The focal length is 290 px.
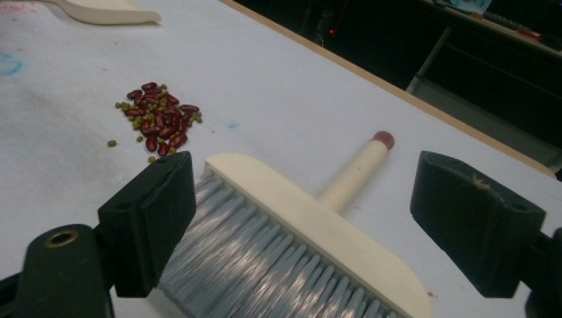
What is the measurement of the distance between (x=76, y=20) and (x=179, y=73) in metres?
0.152

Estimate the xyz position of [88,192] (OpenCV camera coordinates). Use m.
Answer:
(-0.117, 0.021, 0.175)

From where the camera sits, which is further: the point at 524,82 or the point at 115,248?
the point at 524,82

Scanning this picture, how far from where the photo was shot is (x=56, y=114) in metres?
0.216

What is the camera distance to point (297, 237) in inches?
6.67

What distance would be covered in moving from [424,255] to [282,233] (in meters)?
0.117

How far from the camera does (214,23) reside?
1.499 ft

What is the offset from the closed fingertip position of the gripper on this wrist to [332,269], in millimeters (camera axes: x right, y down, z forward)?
(20, 55, 48)

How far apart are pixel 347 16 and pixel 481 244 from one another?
197.3cm

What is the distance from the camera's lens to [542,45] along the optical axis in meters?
0.932

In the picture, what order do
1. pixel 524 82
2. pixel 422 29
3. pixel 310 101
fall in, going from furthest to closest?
pixel 422 29 → pixel 524 82 → pixel 310 101

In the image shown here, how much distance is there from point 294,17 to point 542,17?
115.1 cm

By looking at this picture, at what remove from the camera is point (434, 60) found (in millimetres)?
1496

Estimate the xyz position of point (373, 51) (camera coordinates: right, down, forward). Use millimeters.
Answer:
(556, -647, 1724)

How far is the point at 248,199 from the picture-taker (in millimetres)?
180

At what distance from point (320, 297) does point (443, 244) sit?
0.088m

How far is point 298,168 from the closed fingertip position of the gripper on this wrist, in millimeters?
134

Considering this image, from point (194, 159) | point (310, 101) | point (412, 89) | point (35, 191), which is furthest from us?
point (412, 89)

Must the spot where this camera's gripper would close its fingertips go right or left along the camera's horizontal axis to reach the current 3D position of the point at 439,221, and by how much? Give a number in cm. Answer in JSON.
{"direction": "right", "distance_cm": 3.7}

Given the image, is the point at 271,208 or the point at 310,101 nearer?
the point at 271,208

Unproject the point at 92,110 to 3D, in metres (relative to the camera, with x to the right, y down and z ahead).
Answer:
(-0.151, -0.039, 0.230)

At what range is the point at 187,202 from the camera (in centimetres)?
9.1

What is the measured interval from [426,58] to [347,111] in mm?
1434

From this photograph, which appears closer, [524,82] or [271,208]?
[271,208]

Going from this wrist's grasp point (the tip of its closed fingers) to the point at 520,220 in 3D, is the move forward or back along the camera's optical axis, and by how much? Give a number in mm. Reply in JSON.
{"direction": "back", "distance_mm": 49}

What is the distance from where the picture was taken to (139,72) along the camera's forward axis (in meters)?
0.291

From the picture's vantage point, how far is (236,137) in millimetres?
256
